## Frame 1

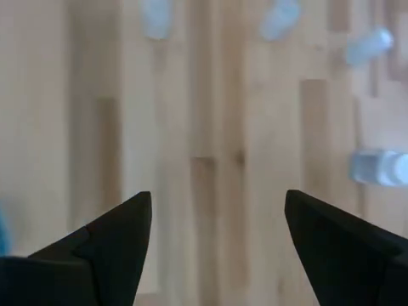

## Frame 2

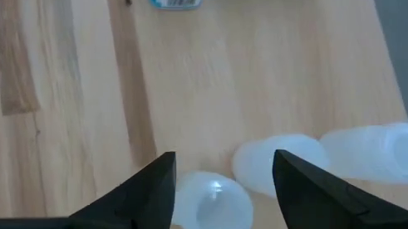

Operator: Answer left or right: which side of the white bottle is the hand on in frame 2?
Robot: left
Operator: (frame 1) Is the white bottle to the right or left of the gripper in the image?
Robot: right
